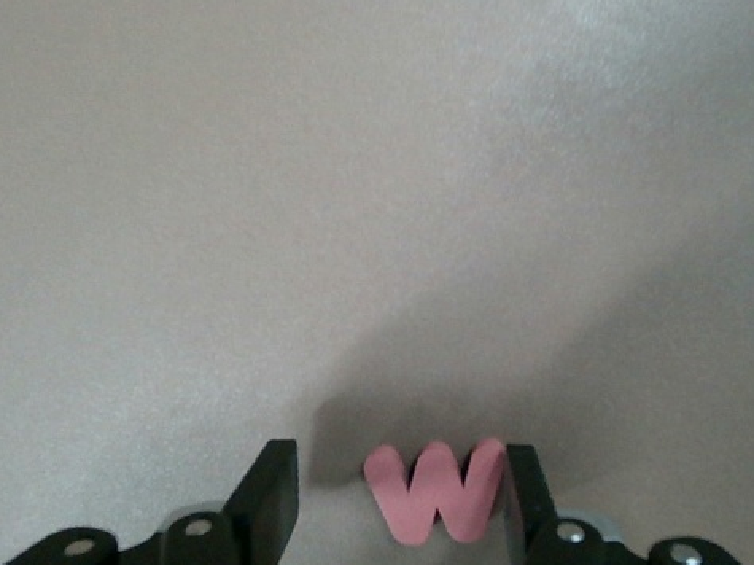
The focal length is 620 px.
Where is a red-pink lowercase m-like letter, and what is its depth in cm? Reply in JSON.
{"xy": [409, 510], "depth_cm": 15.2}
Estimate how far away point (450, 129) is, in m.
0.165
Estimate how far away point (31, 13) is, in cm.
17.3
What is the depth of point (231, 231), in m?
0.168
